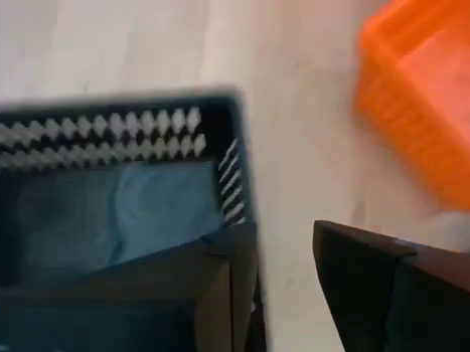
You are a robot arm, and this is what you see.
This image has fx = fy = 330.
tool tip to the orange basket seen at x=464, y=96 - 7.3 inches
